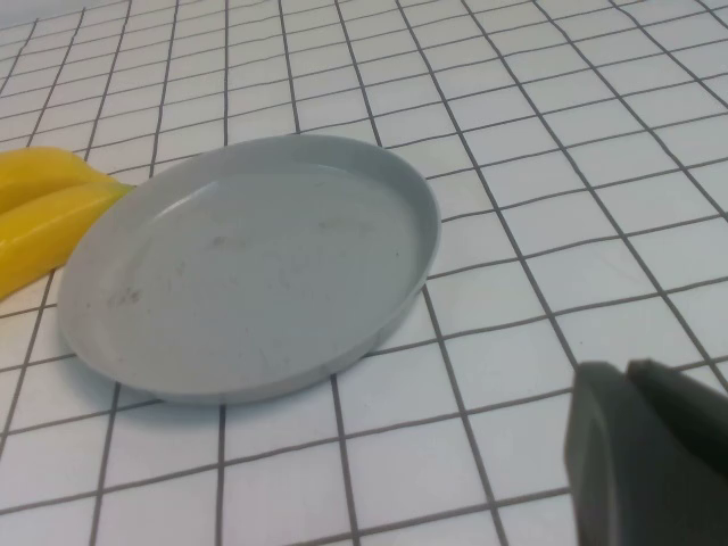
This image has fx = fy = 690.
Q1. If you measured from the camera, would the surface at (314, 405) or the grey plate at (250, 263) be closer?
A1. The surface at (314, 405)

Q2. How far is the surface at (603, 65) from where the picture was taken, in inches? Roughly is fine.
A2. About 18 in

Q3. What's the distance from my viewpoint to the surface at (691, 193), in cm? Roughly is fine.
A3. About 35 cm

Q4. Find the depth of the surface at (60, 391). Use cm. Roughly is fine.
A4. About 32 cm

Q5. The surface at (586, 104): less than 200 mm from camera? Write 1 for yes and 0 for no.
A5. 0

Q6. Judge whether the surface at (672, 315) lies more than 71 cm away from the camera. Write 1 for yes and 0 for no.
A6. 0

